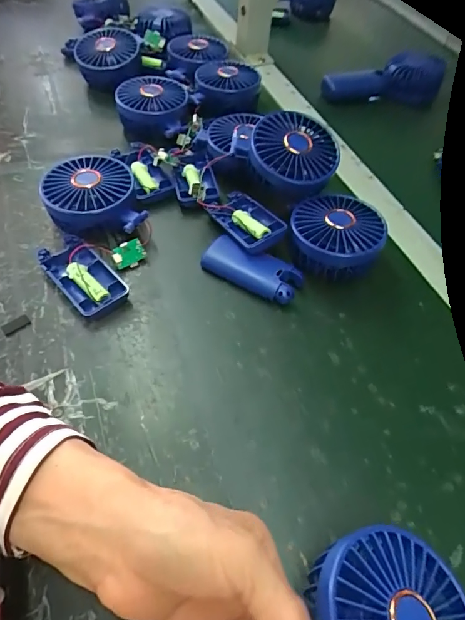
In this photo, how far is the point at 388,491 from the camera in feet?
0.933

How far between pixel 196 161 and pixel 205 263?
0.494 ft

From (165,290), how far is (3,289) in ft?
0.477

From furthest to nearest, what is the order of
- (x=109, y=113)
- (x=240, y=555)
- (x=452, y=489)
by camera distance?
(x=109, y=113)
(x=452, y=489)
(x=240, y=555)

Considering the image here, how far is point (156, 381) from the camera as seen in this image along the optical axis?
1.051ft

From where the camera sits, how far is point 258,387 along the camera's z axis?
323 millimetres

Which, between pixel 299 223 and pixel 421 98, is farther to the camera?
pixel 421 98

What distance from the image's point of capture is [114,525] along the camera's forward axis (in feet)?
0.601

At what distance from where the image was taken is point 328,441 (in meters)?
0.301

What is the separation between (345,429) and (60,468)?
0.202m

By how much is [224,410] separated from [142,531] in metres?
0.134

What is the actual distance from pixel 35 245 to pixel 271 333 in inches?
9.59

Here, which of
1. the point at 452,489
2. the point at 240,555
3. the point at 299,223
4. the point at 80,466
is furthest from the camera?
the point at 299,223

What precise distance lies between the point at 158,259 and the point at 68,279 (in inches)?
3.39

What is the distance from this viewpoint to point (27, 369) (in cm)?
32.1

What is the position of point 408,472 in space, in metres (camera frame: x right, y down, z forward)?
(0.128, 0.118, 0.294)

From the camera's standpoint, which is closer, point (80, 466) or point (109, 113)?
point (80, 466)

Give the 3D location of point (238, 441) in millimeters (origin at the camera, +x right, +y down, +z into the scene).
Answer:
(4, 96, 294)

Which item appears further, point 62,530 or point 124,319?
point 124,319

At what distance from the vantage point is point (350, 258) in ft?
1.171

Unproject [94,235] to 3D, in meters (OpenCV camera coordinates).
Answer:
(-0.138, -0.074, 0.405)

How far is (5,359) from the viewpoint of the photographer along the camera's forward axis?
1.063 ft

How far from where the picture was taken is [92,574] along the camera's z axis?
0.184 metres
